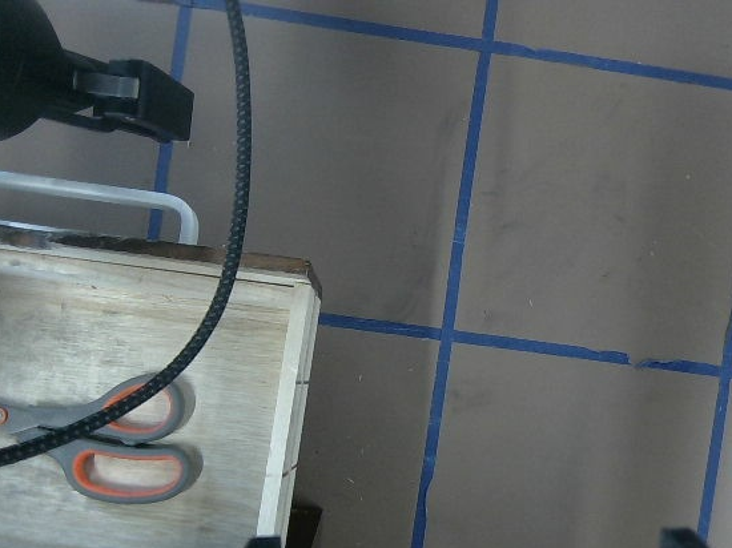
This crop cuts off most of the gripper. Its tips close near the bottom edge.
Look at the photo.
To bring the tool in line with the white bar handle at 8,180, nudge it left.
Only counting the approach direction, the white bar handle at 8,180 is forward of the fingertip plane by 20.7 cm.
